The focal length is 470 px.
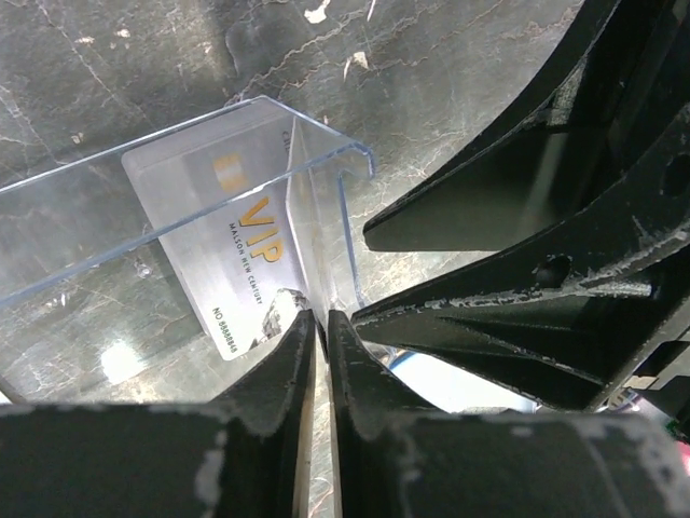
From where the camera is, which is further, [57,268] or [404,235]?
[404,235]

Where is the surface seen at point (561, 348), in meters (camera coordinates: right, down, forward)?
(0.063, 0.026, 0.138)

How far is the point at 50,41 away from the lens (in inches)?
4.99

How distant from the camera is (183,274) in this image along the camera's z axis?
0.160 meters

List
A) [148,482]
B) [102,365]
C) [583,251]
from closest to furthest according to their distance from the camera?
[148,482], [583,251], [102,365]

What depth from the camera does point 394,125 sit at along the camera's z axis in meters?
0.203

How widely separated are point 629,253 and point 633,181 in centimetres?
1.5

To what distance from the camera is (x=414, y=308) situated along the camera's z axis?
14.2cm

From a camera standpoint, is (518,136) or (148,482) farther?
(518,136)

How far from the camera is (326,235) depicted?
0.212 meters

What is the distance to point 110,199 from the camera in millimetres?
155

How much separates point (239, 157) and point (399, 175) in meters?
0.086

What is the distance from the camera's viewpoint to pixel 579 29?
13.2 centimetres

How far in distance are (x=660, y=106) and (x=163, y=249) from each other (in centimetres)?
16.1

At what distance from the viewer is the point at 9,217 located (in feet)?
0.465

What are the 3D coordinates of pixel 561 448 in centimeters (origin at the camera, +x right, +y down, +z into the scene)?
(1.5, 1.3, 3.2)

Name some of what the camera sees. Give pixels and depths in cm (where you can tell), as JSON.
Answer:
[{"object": "VIP credit card", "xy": [220, 248], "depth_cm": 16.2}, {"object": "clear tray", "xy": [26, 216]}]

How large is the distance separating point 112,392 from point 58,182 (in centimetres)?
9.5
